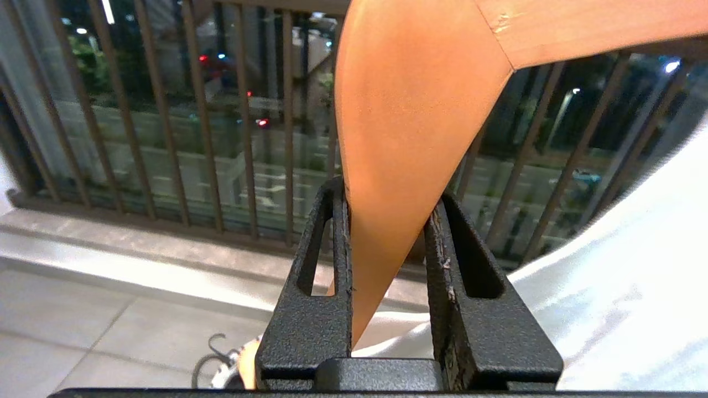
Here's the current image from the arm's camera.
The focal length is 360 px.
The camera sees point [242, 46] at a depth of 89.1 cm.
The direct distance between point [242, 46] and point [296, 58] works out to 13.7 cm.
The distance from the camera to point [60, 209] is 129.3 cm.
